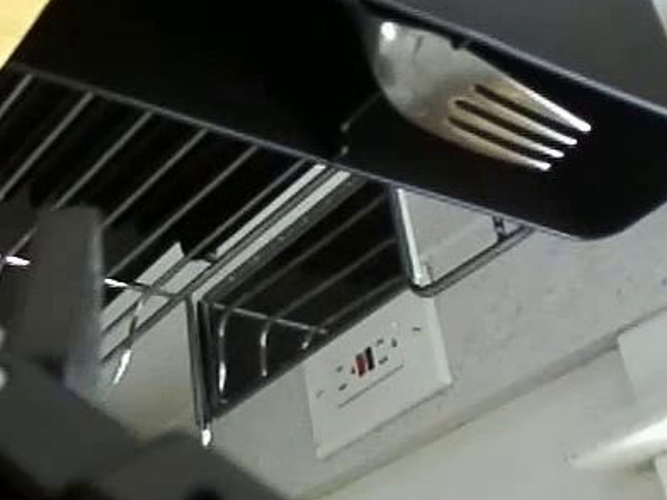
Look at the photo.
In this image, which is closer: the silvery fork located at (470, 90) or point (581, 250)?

silvery fork located at (470, 90)

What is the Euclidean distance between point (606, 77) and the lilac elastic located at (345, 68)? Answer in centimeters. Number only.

not in this picture

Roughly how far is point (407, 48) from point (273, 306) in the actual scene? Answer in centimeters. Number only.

31.7

